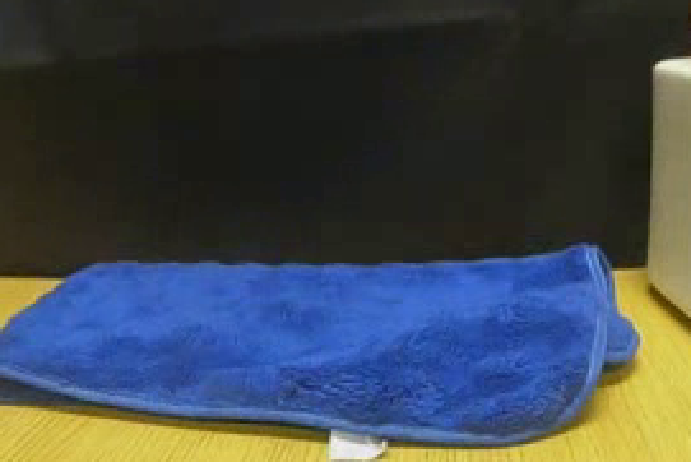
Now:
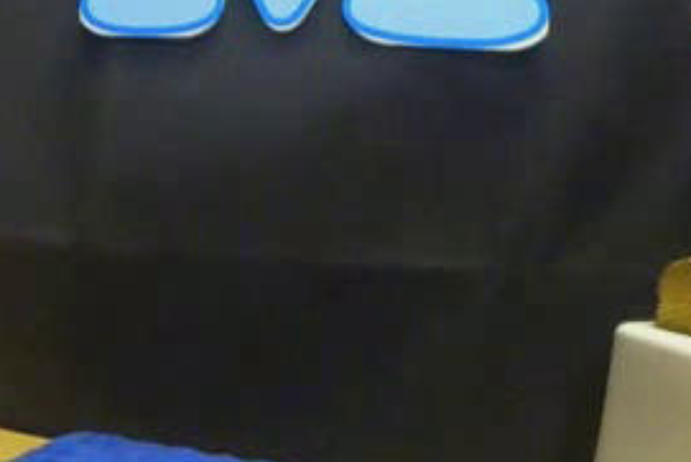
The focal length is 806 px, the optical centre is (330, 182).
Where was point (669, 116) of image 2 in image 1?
out of view
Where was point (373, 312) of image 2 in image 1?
[385, 88]
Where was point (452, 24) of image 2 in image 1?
out of view
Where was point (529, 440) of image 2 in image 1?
[575, 206]
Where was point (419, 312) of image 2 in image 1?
[435, 82]
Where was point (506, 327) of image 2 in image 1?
[533, 90]
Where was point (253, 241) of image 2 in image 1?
[241, 29]
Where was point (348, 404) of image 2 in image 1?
[374, 193]
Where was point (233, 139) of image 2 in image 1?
out of view
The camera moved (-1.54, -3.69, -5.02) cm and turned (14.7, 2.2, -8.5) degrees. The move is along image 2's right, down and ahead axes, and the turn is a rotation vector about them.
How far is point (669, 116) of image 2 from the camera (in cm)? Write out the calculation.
Same point in image 1: out of view, so can't triangulate
Depth: about 57.2 cm
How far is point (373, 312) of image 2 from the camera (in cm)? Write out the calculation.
Same point in image 1: (385, 88)
Lens distortion: too large to triangulate
Depth: about 57.2 cm
